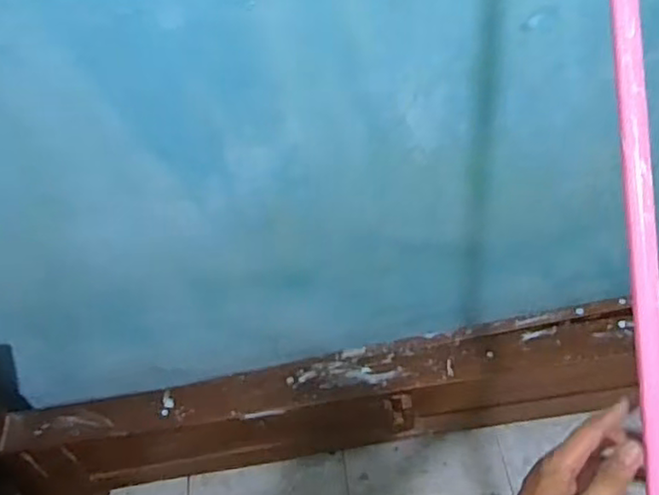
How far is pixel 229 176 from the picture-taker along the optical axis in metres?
1.16

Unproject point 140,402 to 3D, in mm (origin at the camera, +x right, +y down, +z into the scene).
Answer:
(-352, 293, 1272)

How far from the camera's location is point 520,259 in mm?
1386

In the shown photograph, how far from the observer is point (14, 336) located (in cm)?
146.5

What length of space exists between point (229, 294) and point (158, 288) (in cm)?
14.3

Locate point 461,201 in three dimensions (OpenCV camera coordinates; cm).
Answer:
(25.5, -8.6, 125.4)

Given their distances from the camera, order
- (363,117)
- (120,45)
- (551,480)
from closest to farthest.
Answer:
(551,480)
(120,45)
(363,117)

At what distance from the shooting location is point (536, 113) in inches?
44.31

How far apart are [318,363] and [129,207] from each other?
1.503 feet

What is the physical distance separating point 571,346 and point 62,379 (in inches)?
43.36

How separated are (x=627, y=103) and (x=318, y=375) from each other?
0.93m

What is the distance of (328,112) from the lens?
1.10 m

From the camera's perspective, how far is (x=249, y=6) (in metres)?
0.96

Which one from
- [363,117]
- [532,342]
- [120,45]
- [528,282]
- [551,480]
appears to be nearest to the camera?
[551,480]

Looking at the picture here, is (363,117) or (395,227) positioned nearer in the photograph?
(363,117)

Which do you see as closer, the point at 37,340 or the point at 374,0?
the point at 374,0

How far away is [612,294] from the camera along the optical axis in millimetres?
1417

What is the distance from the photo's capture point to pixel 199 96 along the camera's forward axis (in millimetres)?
1033

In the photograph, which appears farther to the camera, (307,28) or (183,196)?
(183,196)

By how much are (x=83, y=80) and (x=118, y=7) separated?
133 mm

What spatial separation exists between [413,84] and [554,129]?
0.915ft

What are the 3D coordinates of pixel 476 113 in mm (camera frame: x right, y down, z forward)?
(251, -227, 1120)

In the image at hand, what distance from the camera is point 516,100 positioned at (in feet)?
3.62
